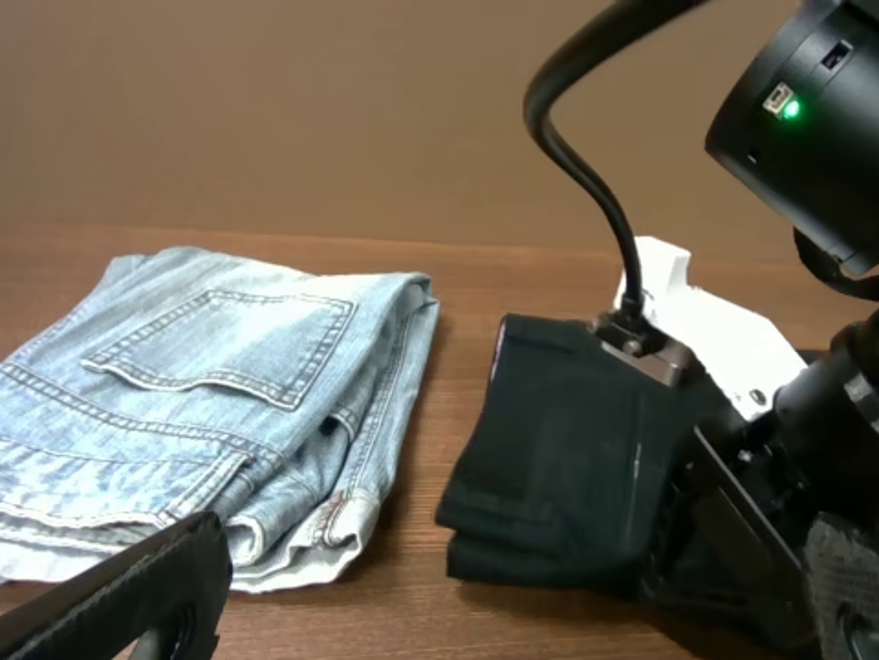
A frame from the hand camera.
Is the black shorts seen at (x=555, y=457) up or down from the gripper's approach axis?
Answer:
Down.
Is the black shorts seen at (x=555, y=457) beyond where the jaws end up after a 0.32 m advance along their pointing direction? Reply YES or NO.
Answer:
NO.
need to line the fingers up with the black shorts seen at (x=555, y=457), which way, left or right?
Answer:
Right.
